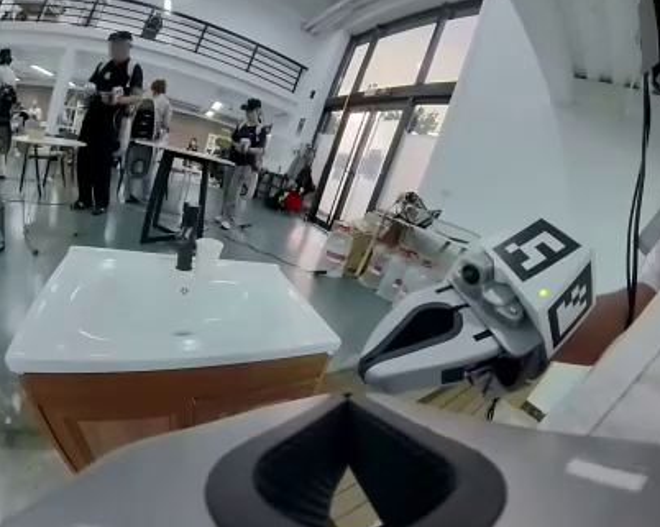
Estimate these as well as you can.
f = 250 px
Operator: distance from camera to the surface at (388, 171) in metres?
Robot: 3.29 m.
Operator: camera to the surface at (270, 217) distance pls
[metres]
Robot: 3.91 m.
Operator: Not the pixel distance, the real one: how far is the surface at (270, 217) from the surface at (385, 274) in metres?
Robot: 2.38 m.
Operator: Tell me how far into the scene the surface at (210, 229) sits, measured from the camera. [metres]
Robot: 2.72 m.
